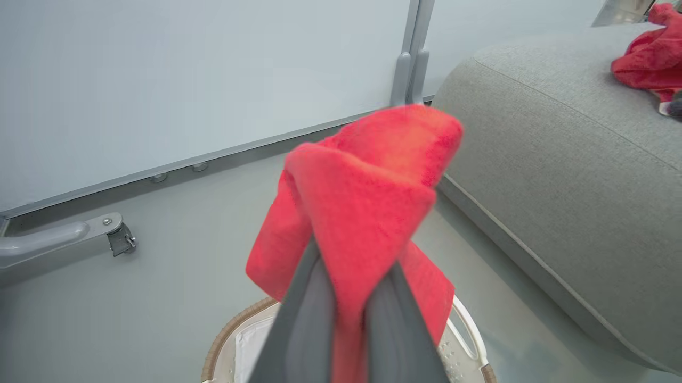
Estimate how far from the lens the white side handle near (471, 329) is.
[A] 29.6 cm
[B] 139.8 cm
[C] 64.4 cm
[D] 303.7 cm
[A] 29.6 cm
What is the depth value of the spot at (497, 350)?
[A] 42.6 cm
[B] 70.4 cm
[A] 42.6 cm
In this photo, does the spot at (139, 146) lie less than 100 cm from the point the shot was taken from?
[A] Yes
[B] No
[A] Yes
